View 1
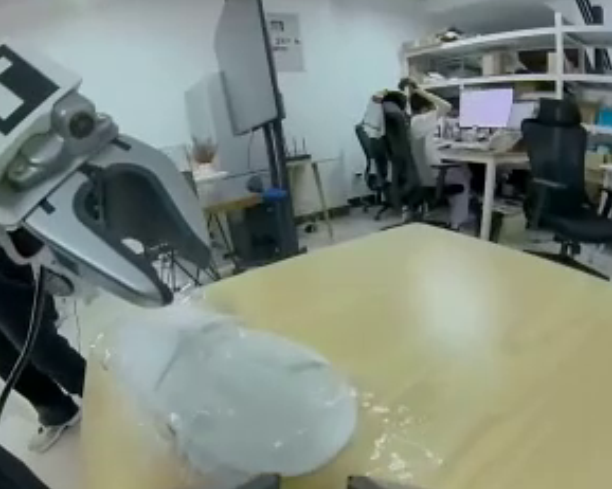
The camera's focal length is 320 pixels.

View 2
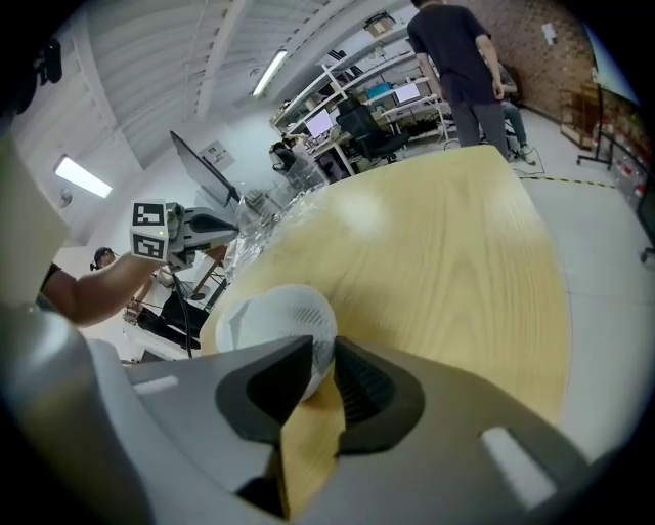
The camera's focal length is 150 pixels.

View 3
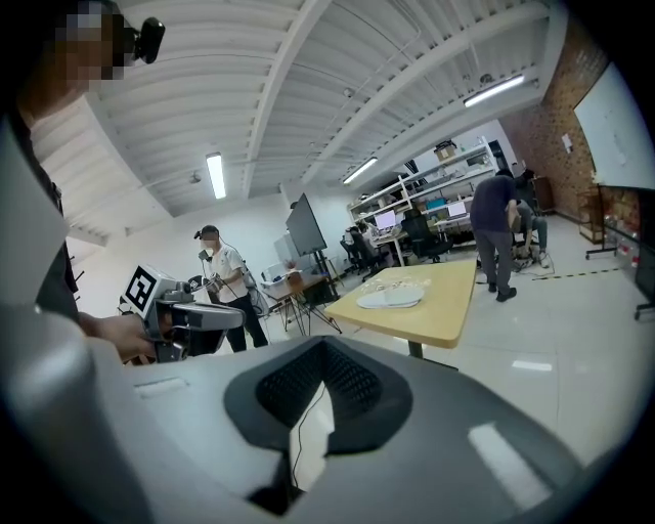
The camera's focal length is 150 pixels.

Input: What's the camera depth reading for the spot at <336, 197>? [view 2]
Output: I'd estimate 0.38 meters.
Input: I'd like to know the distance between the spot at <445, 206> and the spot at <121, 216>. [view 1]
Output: I'd say 3.10 meters.
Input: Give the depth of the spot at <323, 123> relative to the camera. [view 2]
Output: It's 2.24 meters away.
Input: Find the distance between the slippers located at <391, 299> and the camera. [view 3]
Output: 0.60 meters.
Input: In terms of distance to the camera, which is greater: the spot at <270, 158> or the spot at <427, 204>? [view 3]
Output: It would be the spot at <427, 204>.
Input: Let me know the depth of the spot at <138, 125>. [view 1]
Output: Roughly 2.72 meters from the viewpoint.
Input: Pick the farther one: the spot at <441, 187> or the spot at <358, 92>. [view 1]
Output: The spot at <358, 92> sits farther back.
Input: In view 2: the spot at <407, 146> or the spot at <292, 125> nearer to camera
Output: The nearer one is the spot at <407, 146>.
